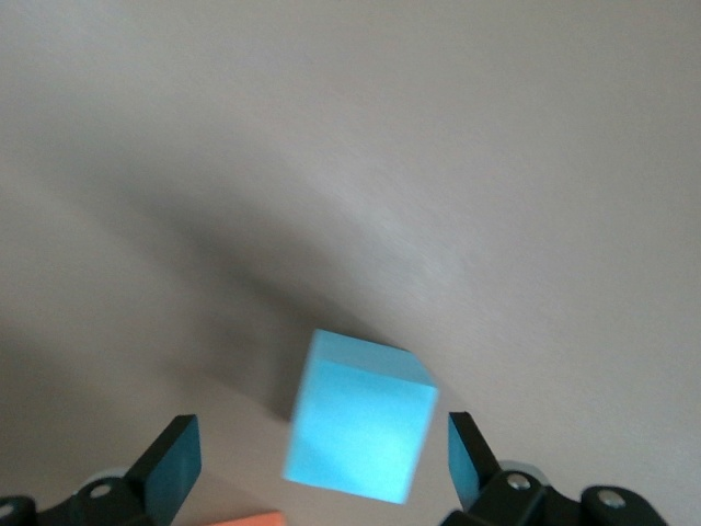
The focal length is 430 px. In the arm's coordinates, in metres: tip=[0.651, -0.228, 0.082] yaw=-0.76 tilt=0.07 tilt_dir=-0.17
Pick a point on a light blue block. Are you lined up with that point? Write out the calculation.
Light blue block: at (366, 397)
Going straight down, the gripper lands at: (325, 398)
Offset right in the picture: about 0.018 m
Offset up in the picture: about 0.000 m
Picture right, in the arm's axes = (cos(yaw), sin(yaw)) = (cos(-0.76), sin(-0.76)) = (0.725, -0.689)
Picture up, in the arm's axes = (-sin(yaw), cos(yaw)) = (0.689, 0.725)
Move = offset right * picture right + offset up * picture up = 0.018 * (0.725, -0.689) + 0.000 * (0.689, 0.725) = (0.013, -0.012) m
New position = tip + move = (0.651, -0.228) + (0.013, -0.012) = (0.664, -0.240) m
Distance to move = sqrt(0.013^2 + (-0.012)^2) = 0.018 m
Lined up (within 0.02 m)? 0.018 < 0.02, so yes
